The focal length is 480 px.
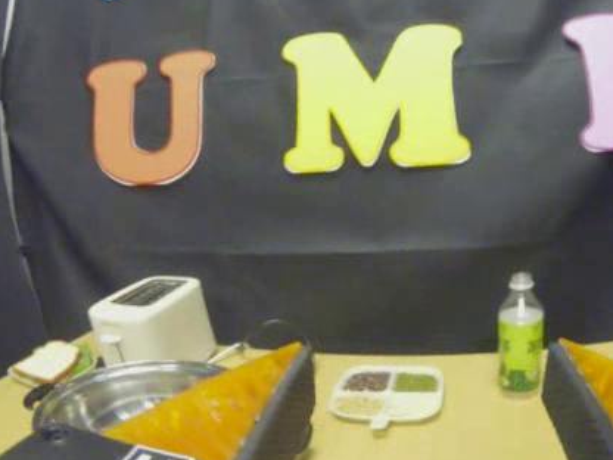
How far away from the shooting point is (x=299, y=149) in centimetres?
94.3

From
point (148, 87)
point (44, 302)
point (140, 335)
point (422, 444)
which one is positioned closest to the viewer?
point (422, 444)

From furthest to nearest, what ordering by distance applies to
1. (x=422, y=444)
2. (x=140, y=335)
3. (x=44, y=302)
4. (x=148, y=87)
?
(x=44, y=302) → (x=148, y=87) → (x=140, y=335) → (x=422, y=444)

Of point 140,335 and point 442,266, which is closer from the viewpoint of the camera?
point 140,335

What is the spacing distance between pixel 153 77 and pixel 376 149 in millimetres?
513

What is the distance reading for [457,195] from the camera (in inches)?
33.91

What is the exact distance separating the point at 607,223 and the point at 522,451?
0.55 meters

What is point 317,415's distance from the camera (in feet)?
2.12

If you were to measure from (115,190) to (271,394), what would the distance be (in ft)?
3.28

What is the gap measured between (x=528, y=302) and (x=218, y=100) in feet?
2.39

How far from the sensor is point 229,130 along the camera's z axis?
0.95 metres

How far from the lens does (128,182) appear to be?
1001mm

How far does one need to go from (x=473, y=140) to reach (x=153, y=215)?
2.273 ft

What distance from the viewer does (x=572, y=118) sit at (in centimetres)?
76.6

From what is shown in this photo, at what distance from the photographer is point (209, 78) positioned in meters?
0.94

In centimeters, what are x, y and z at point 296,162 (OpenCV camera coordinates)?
(-2.1, -15.1, 94.8)

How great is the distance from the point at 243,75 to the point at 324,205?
1.135ft

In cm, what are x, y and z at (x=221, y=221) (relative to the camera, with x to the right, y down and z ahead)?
(-17.9, -1.6, 98.8)

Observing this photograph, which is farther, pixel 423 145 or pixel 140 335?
pixel 423 145

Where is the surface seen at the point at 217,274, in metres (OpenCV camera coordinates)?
(-0.194, 0.111, 1.011)

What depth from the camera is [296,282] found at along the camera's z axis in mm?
970

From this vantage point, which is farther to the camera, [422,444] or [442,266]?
[442,266]

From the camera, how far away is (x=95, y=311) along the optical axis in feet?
2.23
